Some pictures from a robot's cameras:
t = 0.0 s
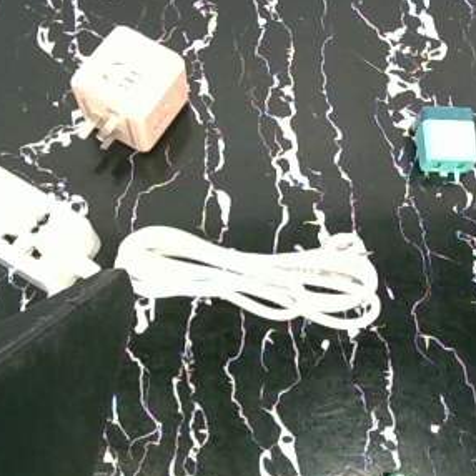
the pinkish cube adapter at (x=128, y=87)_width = 7.0 centimeters
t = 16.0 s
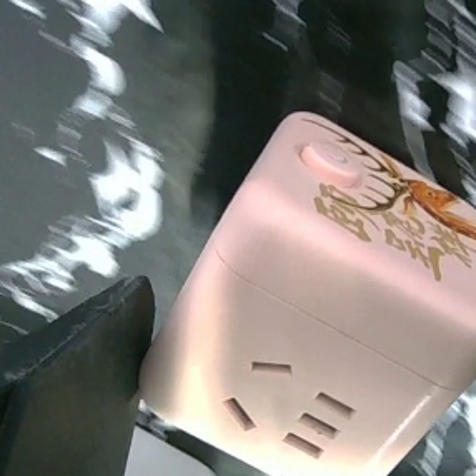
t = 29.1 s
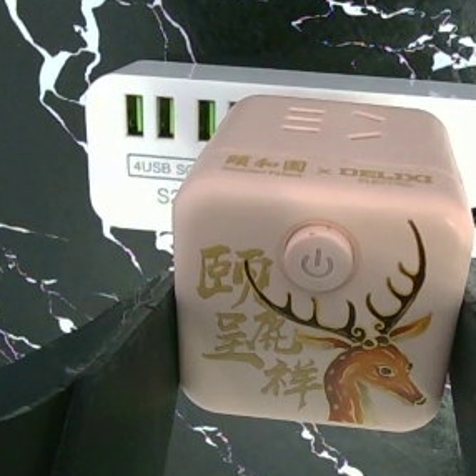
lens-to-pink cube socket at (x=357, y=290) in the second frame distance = 11.1 centimeters
